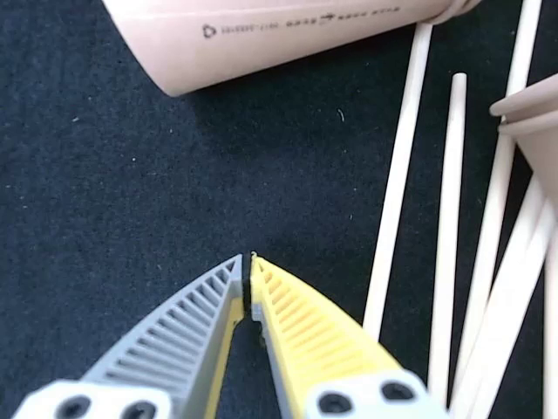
depth offset pixel x=374, y=278 relative to pixel x=340, y=340: 2 inches.
distance between pixel x=513, y=202 and the little triangle sign @ x=207, y=32: 4 inches.
Euclidean pixel x=397, y=70–pixel x=248, y=216: 3 inches.
